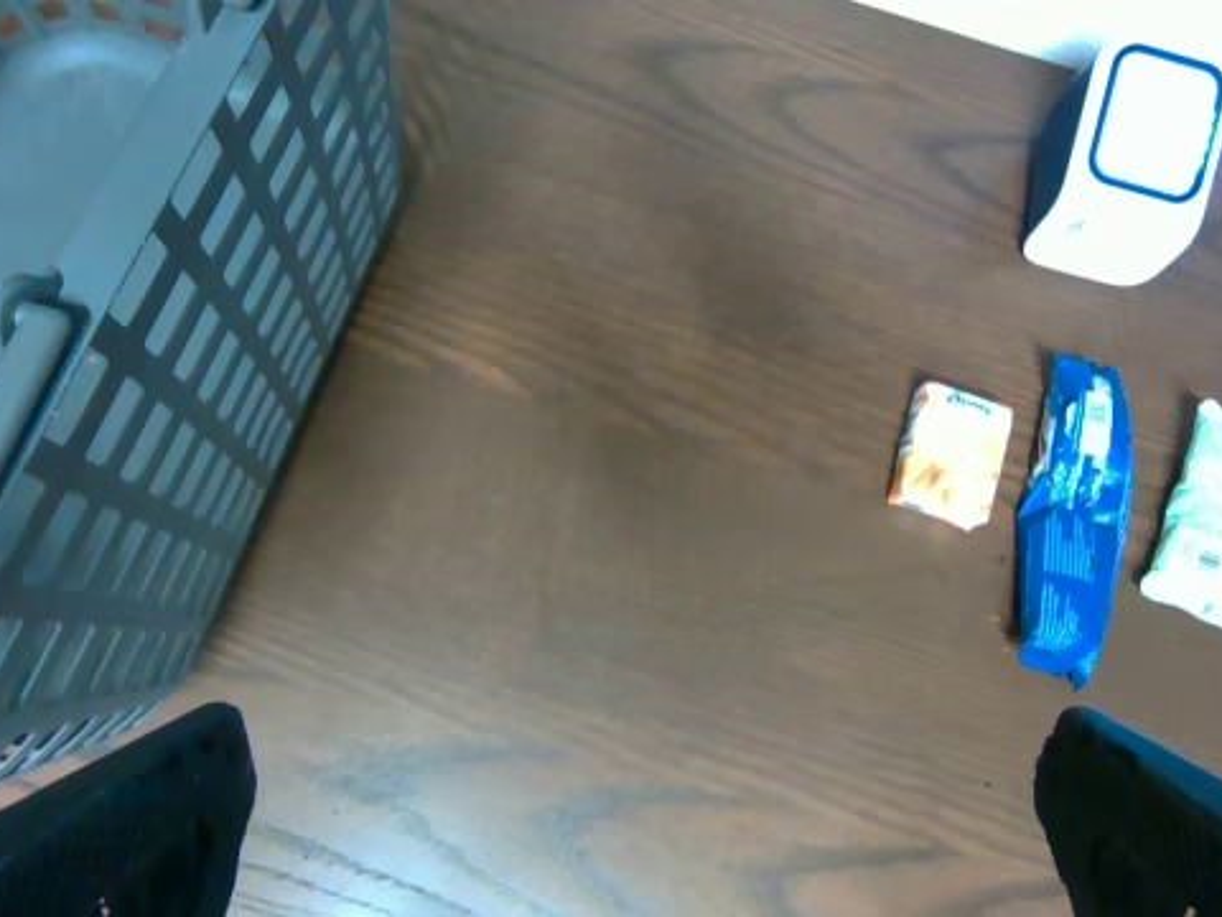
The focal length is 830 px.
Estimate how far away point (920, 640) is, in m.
0.467
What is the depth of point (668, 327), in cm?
50.2
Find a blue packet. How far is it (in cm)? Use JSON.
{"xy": [1078, 500], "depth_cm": 47.2}
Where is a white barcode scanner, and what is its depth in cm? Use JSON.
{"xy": [1129, 143], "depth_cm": 48.4}
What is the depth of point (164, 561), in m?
0.311
